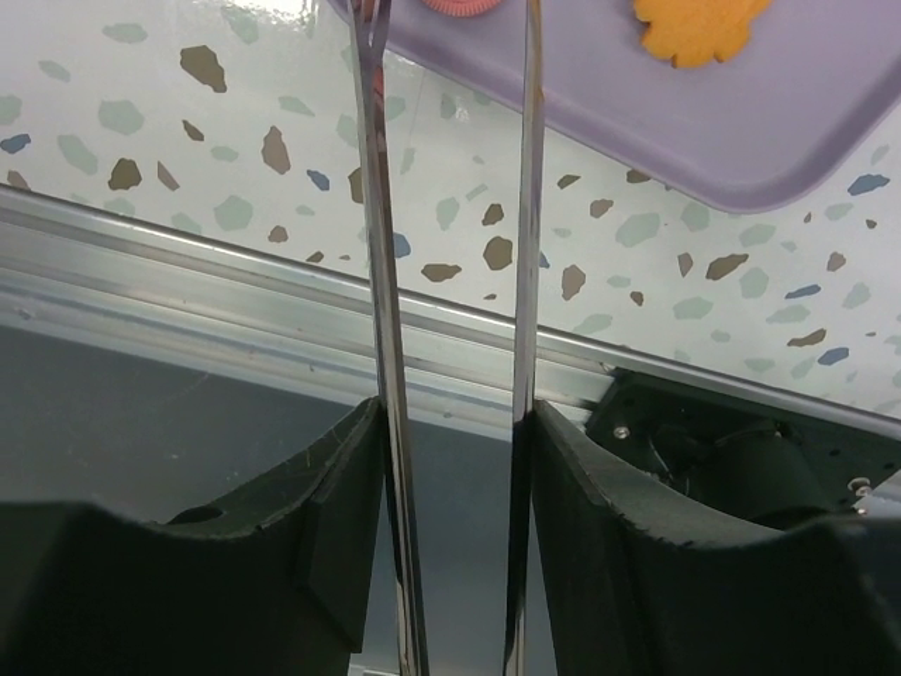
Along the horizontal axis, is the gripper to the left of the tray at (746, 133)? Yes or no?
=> Yes.
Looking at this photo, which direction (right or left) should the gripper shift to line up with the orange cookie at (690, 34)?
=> right
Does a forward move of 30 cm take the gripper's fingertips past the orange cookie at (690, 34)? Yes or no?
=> Yes.
